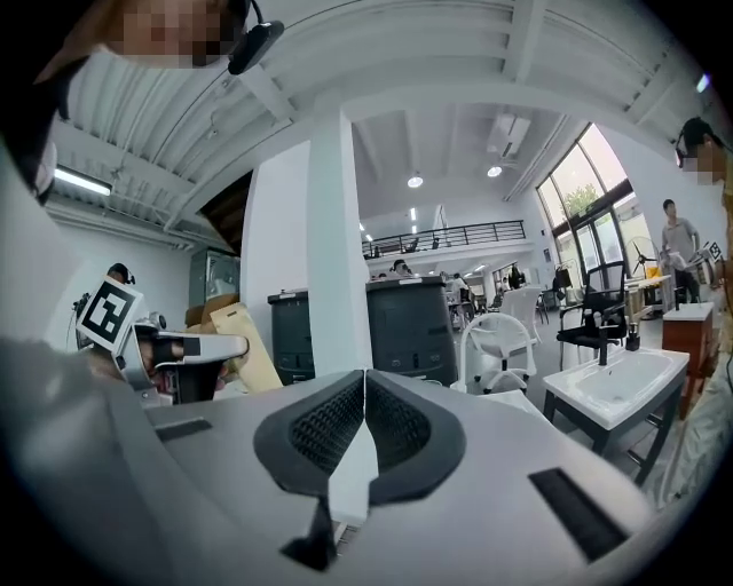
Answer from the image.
Which of pixel <290, 202> and pixel <367, 234> is at the greater distance from the camera? Tell me briefly.
Answer:
Pixel <367, 234> is more distant.
Tell me which of pixel <321, 355> and pixel <297, 294> is more distant from the lens. Tell me briefly.
Answer:
Farther: pixel <297, 294>
How far is pixel <509, 365> from me, looking through this camera? Tell me briefly.
Answer:
Pixel <509, 365> sits about 1.36 meters away.
how far between pixel <367, 234> and pixel <290, 202>
Tell me briefly.
Answer:
Around 5.50 meters, point to point.
Check whether pixel <425, 140> lies at a greater depth than pixel <470, 380>.
Answer:
yes
What's the straight distance from pixel <425, 140> over to pixel <321, 355>? Tell me briefly.
Answer:
~5.80 meters
